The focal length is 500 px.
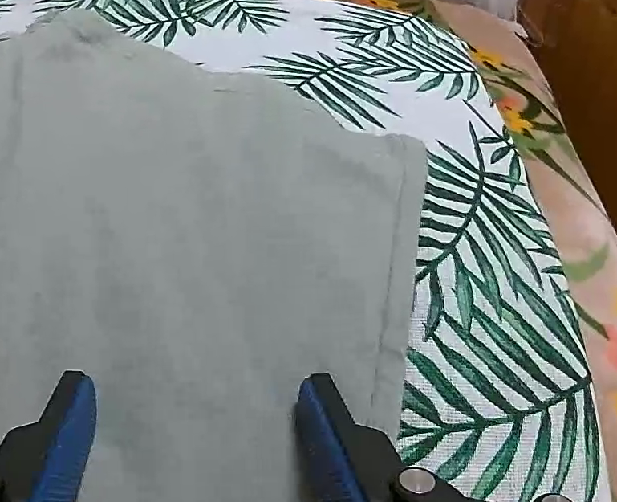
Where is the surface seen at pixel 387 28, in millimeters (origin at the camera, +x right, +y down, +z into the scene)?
(69, -171, 371)

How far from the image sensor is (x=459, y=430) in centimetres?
15.5

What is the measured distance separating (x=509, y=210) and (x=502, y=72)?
91.7 centimetres

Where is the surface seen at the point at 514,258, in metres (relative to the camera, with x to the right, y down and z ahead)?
(0.094, 0.002, 0.218)

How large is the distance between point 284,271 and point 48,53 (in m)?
0.179

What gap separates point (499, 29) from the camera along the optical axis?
4.102ft

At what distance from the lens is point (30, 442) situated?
0.083 meters

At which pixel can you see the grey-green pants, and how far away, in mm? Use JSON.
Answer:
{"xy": [73, 228], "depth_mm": 162}

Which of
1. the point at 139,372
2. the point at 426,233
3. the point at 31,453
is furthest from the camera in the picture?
the point at 426,233

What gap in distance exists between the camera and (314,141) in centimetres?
22.1

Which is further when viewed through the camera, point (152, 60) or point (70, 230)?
point (152, 60)

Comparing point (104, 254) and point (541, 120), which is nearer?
point (104, 254)

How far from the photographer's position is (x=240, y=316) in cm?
15.4

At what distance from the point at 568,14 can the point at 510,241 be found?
1.711 meters

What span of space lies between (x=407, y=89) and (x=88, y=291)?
23.7 cm

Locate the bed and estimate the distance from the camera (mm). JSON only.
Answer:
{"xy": [482, 276], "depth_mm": 205}

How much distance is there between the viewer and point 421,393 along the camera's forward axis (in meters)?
0.162

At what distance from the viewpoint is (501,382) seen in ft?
0.561

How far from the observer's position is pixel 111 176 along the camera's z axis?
182 mm
